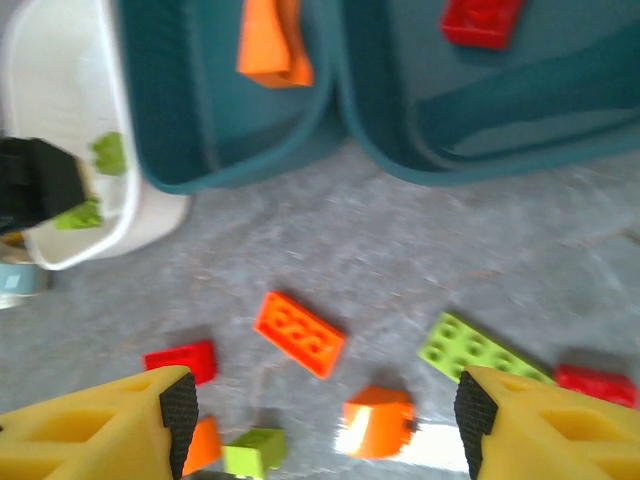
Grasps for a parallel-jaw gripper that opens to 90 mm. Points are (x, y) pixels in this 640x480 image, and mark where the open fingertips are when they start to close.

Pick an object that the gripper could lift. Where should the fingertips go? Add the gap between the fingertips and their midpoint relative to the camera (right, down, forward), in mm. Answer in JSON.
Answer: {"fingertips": [[329, 403], [449, 435]], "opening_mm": 78, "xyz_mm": [38, 113, 242]}

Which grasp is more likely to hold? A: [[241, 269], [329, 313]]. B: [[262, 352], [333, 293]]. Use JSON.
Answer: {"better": "B", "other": "finger_hits_object"}

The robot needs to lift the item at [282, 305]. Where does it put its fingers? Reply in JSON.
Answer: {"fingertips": [[290, 361], [318, 296]]}

